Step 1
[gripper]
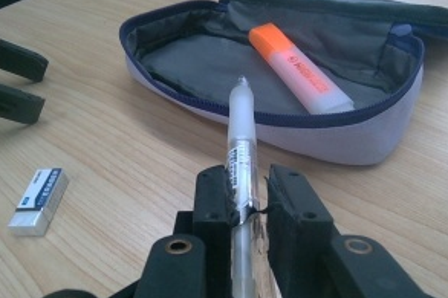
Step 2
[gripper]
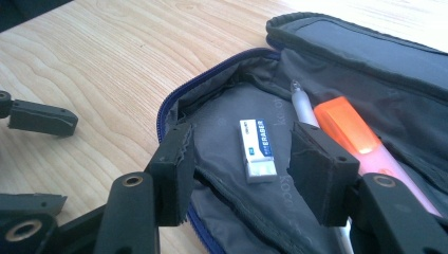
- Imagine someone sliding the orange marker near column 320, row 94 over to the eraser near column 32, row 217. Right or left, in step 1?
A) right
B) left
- B) left
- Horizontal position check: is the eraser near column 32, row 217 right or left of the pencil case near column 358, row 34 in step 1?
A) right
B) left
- B) left
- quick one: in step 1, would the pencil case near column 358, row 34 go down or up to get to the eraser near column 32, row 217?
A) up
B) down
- B) down
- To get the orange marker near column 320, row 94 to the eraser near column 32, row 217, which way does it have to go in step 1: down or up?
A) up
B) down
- B) down
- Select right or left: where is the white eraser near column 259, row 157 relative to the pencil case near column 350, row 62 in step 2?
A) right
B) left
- B) left
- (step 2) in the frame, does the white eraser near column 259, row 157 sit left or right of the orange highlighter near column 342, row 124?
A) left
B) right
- A) left
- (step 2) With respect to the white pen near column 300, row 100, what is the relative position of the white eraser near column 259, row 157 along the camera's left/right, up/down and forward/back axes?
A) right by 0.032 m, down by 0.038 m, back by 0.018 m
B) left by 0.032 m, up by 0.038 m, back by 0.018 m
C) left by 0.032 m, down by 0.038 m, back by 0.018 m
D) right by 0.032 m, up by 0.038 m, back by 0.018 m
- C) left by 0.032 m, down by 0.038 m, back by 0.018 m
